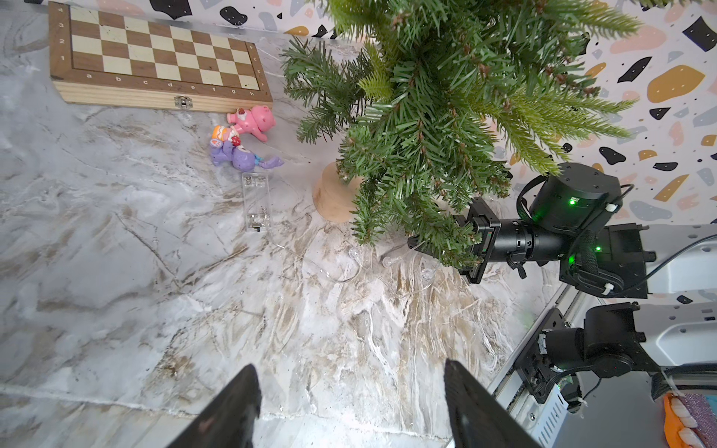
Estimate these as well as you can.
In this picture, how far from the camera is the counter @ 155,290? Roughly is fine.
26 centimeters
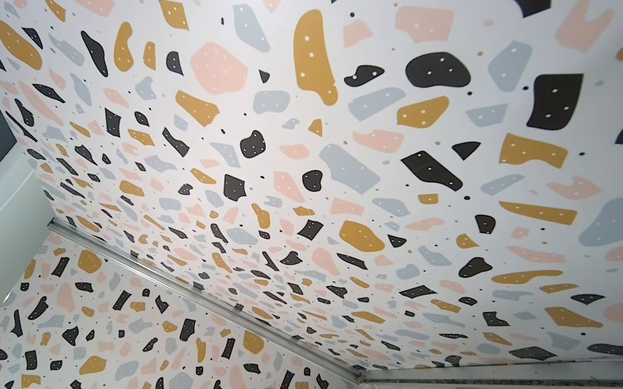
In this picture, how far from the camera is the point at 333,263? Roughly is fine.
53 centimeters
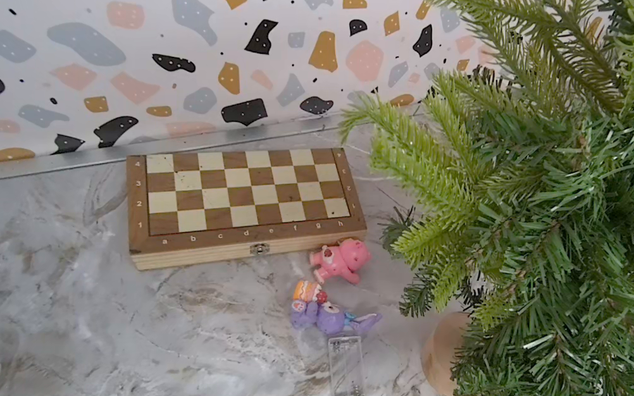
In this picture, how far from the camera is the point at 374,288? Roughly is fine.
48 centimeters
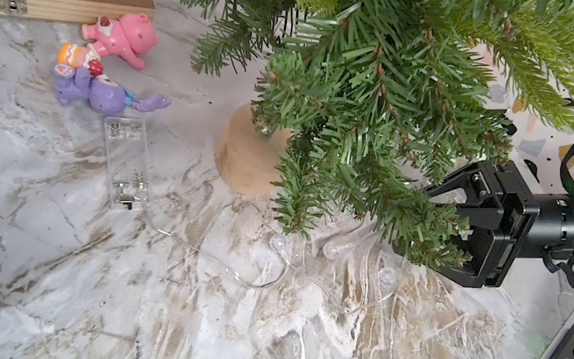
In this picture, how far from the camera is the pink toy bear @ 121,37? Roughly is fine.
38 centimeters
